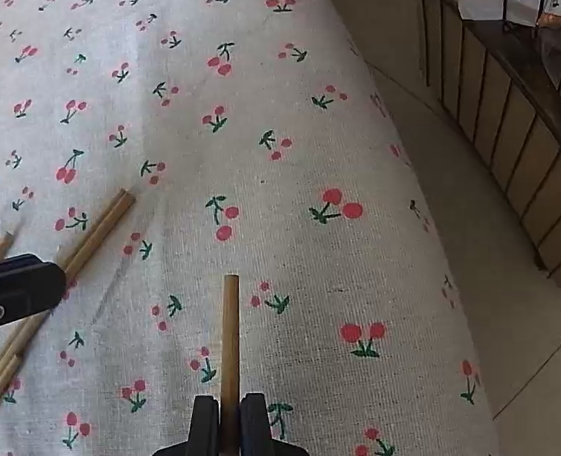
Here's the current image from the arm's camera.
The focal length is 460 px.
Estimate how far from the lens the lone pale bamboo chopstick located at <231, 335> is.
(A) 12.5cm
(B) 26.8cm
A
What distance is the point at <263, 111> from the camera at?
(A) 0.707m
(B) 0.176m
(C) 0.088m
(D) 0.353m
B
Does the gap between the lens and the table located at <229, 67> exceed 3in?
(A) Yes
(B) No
A
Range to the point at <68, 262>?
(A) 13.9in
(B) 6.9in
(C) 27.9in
B
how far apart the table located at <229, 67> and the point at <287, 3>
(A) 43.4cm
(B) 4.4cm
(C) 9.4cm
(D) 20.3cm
B
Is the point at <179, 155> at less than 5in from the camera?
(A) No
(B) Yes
A
